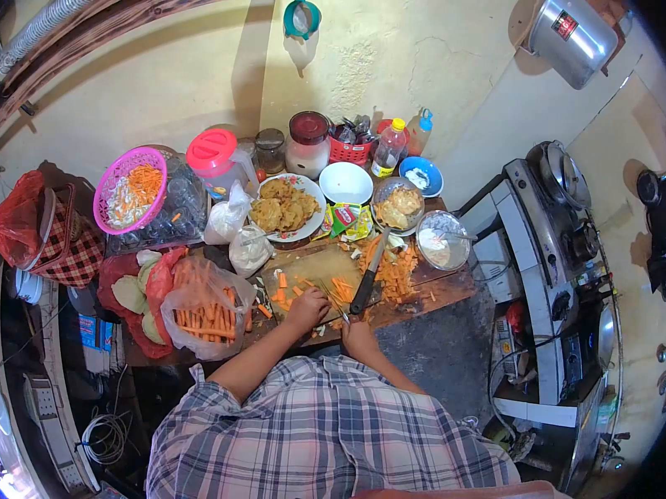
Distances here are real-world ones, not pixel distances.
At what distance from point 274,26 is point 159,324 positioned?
77.6cm

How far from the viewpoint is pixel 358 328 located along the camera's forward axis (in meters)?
0.557

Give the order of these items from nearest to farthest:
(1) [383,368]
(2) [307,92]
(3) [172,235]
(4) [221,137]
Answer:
(1) [383,368] < (4) [221,137] < (2) [307,92] < (3) [172,235]

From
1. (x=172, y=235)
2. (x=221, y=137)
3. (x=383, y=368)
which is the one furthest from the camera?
(x=172, y=235)

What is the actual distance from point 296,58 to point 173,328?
684 millimetres

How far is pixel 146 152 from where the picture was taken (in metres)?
0.573

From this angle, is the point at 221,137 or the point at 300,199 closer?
the point at 221,137

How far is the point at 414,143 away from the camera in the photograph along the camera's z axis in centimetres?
77.0

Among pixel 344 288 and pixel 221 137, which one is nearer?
pixel 221 137

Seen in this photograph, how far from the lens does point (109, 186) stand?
0.540 meters

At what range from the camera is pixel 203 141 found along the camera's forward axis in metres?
0.519

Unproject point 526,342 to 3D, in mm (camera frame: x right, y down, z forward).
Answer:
(1226, 585, 1194)

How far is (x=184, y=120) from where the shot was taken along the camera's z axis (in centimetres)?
54.5

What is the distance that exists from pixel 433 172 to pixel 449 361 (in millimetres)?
1266

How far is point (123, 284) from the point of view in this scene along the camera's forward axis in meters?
0.538

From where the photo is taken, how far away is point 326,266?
0.680 m

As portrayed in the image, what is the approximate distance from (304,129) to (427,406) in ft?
2.121

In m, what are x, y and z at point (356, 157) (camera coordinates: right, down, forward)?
(0.078, -0.290, 0.777)

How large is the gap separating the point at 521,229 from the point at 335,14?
134.6cm

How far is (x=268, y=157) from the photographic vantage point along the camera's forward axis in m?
0.717

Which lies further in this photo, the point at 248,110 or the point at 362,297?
the point at 248,110

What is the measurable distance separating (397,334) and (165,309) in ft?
4.255

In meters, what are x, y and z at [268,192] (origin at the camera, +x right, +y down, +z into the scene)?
(-0.176, -0.156, 0.678)
